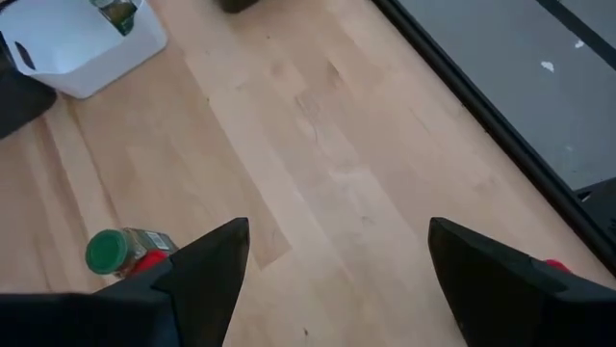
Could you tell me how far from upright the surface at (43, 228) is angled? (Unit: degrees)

about 90 degrees

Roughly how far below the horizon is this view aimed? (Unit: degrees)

about 73 degrees

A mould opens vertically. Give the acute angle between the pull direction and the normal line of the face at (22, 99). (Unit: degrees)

about 90 degrees

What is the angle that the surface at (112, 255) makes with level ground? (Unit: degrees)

about 2 degrees

